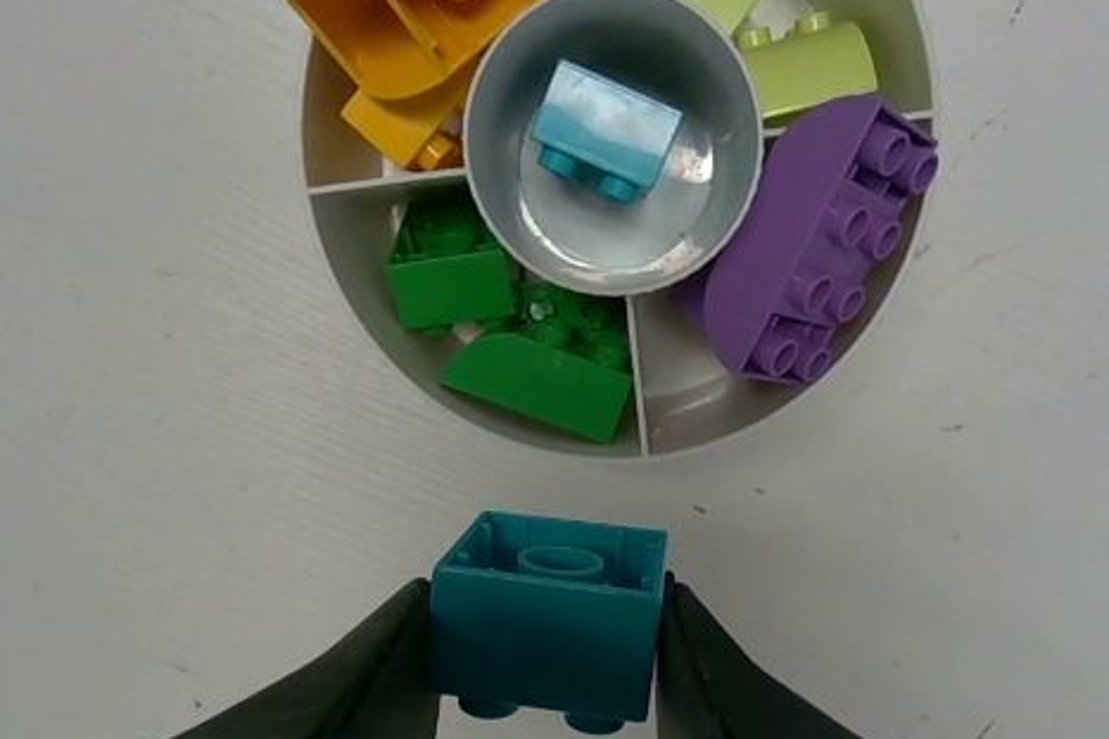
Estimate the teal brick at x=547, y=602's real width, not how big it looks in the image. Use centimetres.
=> 3.1 cm
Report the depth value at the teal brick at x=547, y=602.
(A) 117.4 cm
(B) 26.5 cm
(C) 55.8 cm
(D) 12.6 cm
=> (D) 12.6 cm
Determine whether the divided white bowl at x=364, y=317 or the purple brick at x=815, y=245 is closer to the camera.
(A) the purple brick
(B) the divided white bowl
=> (A) the purple brick
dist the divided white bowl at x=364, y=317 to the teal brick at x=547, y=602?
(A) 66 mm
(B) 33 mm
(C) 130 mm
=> (C) 130 mm
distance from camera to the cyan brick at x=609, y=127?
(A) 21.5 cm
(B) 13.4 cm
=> (A) 21.5 cm
